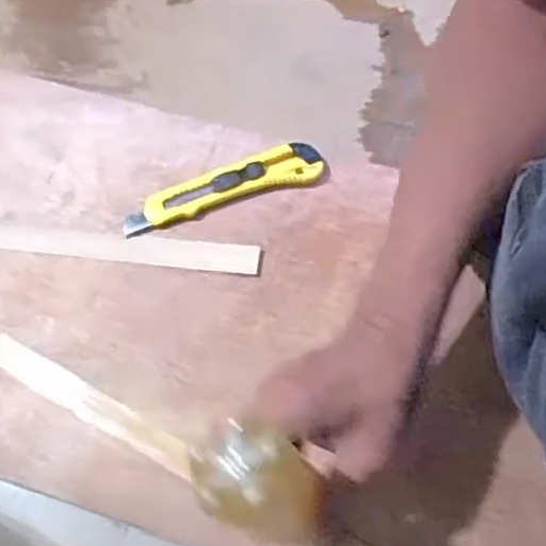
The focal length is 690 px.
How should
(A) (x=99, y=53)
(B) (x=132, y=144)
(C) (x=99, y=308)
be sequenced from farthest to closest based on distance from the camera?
(A) (x=99, y=53)
(B) (x=132, y=144)
(C) (x=99, y=308)

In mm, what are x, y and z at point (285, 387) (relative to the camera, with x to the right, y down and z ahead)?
(6, 62, 371)

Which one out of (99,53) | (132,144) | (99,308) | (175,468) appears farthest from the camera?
(99,53)

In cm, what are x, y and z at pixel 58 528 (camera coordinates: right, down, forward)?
(-15.2, 18.1, 47.2)

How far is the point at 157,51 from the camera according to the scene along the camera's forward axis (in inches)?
25.24

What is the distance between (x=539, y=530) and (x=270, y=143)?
361 millimetres

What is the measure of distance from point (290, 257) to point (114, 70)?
254 mm

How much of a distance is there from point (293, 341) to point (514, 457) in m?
0.174

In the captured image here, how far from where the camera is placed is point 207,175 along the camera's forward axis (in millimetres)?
565

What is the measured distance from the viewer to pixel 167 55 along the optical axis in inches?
25.20

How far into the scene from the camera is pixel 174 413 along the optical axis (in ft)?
1.605

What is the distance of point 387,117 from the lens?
0.609 meters

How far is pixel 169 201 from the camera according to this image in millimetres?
559

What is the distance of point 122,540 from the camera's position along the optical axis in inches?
18.48

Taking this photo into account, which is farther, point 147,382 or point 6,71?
point 6,71

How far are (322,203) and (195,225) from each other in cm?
10.2

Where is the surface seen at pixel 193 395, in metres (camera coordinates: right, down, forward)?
(-0.058, 0.089, 0.494)

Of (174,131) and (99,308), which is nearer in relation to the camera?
(99,308)

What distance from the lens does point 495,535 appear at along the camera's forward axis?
1.478ft

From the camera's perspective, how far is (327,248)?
543mm

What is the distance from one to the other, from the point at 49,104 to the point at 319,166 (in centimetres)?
23.8

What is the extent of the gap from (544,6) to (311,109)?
0.942ft

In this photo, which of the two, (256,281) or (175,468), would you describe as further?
(256,281)
